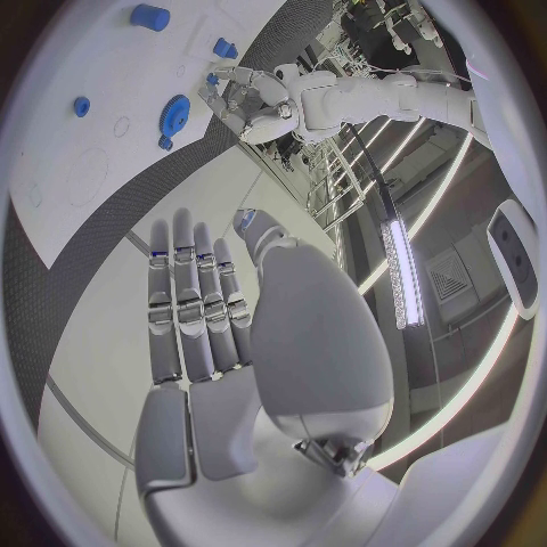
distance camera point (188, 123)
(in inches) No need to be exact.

Around 8 inches.

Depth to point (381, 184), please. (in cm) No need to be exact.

Around 58 centimeters.

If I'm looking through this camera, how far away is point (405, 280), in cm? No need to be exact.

Around 47 centimeters.

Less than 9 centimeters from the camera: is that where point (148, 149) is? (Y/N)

N.

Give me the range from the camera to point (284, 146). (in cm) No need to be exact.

Around 168 centimeters.

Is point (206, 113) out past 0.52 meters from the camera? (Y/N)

N.

